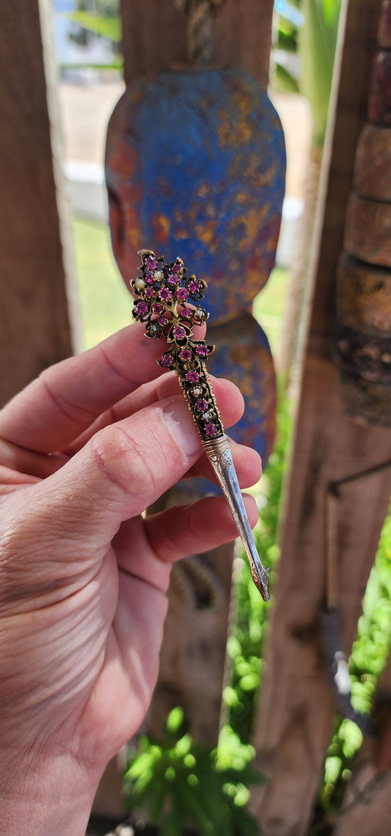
Question: Length of the silver pin at column 194, row 375? Answer in millimetres. Tell me briefly.
Answer: Approximately 93 mm.

Question: how far away is the silver pin at column 194, row 375 from the camera in this shot
Answer in millimetres. Answer in a sentence.
Answer: I'd estimate 193 mm.

